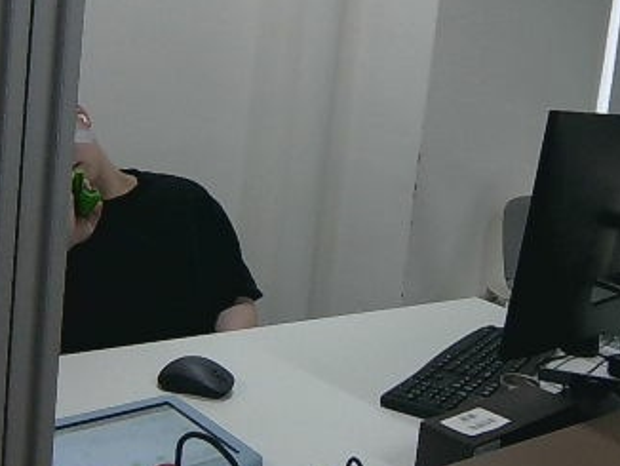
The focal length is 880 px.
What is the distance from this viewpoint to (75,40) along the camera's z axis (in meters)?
0.54

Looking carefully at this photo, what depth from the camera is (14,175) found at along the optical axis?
0.54 m

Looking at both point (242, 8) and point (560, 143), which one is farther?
point (242, 8)

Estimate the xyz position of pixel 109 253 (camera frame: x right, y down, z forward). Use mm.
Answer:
(-365, 36, 1673)

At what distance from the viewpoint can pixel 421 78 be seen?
237.2cm

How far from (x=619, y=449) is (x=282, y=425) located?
1.435ft

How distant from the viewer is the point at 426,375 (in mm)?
1343

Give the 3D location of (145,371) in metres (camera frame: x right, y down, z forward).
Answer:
(-0.232, 0.196, 1.307)

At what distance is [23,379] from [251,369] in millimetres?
803

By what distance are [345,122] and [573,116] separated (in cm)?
158.8

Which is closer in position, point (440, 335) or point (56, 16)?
point (56, 16)

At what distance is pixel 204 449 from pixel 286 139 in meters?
1.75

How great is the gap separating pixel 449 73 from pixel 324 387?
4.342 ft

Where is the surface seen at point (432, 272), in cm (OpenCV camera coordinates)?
(35.2, 11.5, 252.6)

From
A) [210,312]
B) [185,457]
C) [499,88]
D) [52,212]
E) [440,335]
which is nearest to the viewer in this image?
[52,212]

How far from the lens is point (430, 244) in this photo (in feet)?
8.19

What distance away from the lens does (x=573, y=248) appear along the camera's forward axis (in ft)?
3.62

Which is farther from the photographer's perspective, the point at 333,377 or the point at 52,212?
the point at 333,377

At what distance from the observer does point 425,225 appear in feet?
8.09

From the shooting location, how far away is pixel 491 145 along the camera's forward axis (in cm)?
256.3

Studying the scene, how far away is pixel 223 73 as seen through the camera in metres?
2.65

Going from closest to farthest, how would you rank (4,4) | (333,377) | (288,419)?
(4,4) < (288,419) < (333,377)

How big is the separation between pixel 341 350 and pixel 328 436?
1.057ft
